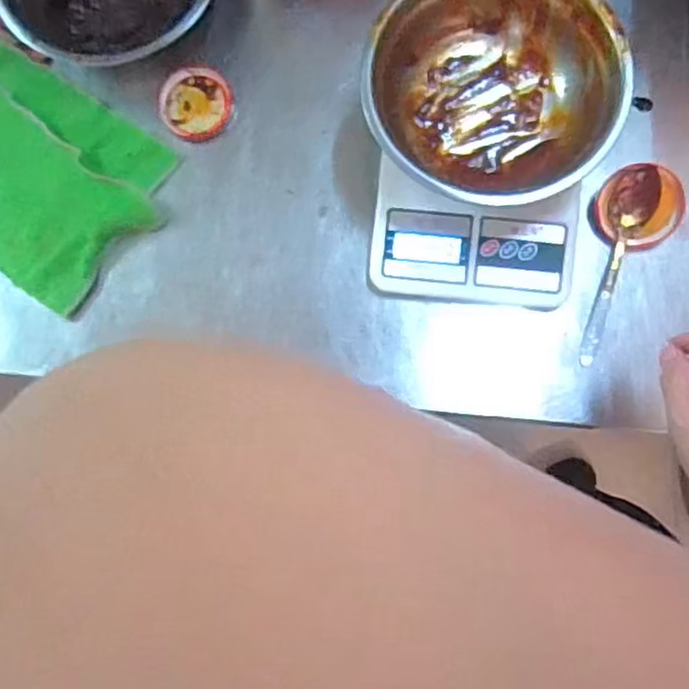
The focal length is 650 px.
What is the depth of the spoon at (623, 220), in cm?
51.3
